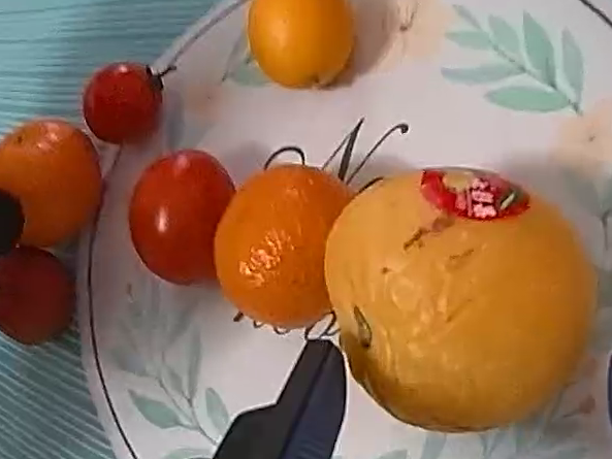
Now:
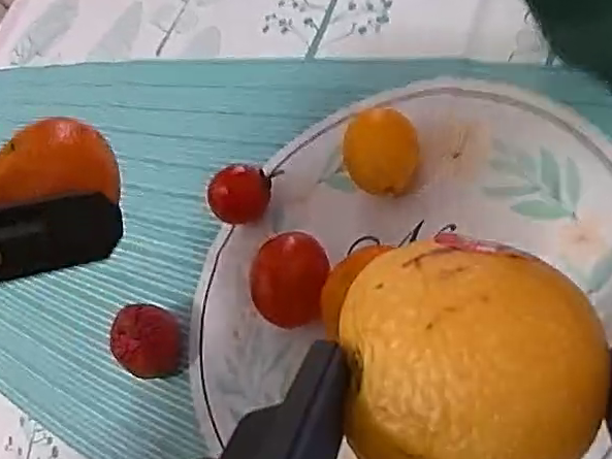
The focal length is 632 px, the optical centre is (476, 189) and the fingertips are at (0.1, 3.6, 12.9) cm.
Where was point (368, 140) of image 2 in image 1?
[287, 18]
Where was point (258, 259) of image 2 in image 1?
[141, 187]
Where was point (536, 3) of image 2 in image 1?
out of view
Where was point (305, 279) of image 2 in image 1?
[202, 211]
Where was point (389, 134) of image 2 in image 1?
[314, 8]
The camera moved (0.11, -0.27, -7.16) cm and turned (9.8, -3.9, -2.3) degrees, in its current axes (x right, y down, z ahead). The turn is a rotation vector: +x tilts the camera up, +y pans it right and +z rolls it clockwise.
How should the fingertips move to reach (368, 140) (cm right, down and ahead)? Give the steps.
Same point in image 1: (287, 18)
Lens distortion: too large to triangulate
Estimated depth ≈ 24.4 cm
Right of the camera = (x - centre x) × depth / focal length = (368 - 476) × 24.4 / 632 = -4.2 cm
Down from the camera = (y - centre y) × depth / focal length = (140 - 189) × 24.4 / 632 = -1.9 cm
From the fingertips = (right, down, depth) - fingertips = (-4.2, -1.9, 24.4) - (0.1, 3.6, 12.9) = (-4.3, -5.5, 11.5) cm
Would the fingertips close on that exact spot? no
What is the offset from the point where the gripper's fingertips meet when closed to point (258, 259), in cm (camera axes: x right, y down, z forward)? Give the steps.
Same point in image 1: (141, 187)
Lens distortion: too large to triangulate
Estimated depth ≈ 23.5 cm
Right of the camera ≈ -8.5 cm
Down from the camera ≈ 2.7 cm
From the fingertips = (right, down, depth) - fingertips = (-8.5, 2.7, 23.5) - (0.1, 3.6, 12.9) = (-8.6, -0.9, 10.6) cm
Would the fingertips close on that exact spot? no
